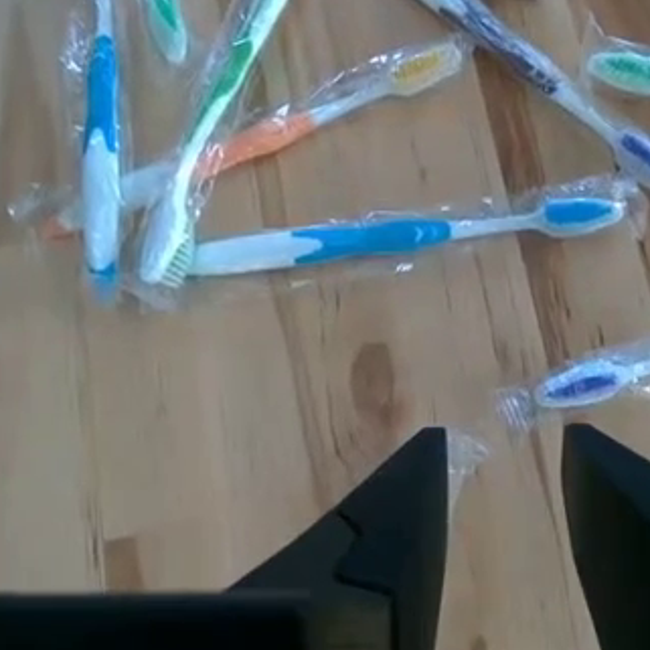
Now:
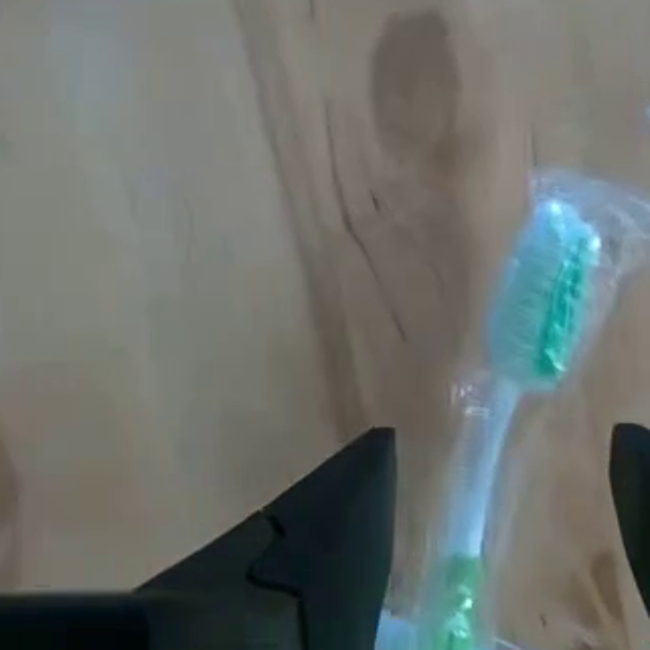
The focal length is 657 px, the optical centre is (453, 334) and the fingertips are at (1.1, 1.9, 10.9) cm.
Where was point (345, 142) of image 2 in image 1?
[337, 409]
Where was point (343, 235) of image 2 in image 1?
[334, 458]
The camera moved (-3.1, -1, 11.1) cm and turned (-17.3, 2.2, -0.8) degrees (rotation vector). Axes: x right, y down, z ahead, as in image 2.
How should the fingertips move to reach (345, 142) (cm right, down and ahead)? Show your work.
In image 1: (337, 409)
Lens distortion: small
With the camera's turn undone = (337, 409) rotated by (17.3, -2.2, 0.8) degrees = (309, 207)
Disparity in y = 207 − 142 = 65 px
Pixels from centre = 207 − 334 = -127 px
Depth = (focal length × move down − pixels from centre × move ahead) / disparity = (657 × (-1) − (-127) × 11.1) / 65 = (-657 − (-1409.7)) / 65 = 752.7 / 65 = 11.6 cm
Right of the camera = (x − centre x) × depth / focal length = (345 − 453) × 11.6 / 657 = -1.9 cm
Down from the camera = (y − centre y) × depth / focal length = (142 − 334) × 11.6 / 657 = -3.4 cm
From the fingertips = (right, down, depth) − fingertips = (-1.9, -3.4, 11.6) − (1.1, 1.9, 10.9) = (-3.0, -5.3, 0.7) cm
Between the fingers? no
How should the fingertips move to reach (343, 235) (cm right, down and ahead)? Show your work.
In image 1: (334, 458)
Lens distortion: small
With the camera's turn undone = (334, 458) rotated by (17.3, -2.2, 0.8) degrees = (309, 256)
Disparity in x = 309 − 343 = -34 px
Pixels from centre = 309 − 453 = -144 px
Depth = (focal length × move right − pixels from centre × move ahead) / disparity = (657 × (-3.1) − (-144) × 11.1) / (-34) = (-2036.7 − (-1598.4)) / (-34) = -438.3 / (-34) = 12.9 cm
Right of the camera = (x − centre x) × depth / focal length = (343 − 453) × 12.9 / 657 = -2.2 cm
Down from the camera = (y − centre y) × depth / focal length = (235 − 334) × 12.9 / 657 = -1.9 cm
From the fingertips = (right, down, depth) − fingertips = (-2.2, -1.9, 12.9) − (1.1, 1.9, 10.9) = (-3.3, -3.8, 2.0) cm
Between the fingers? no
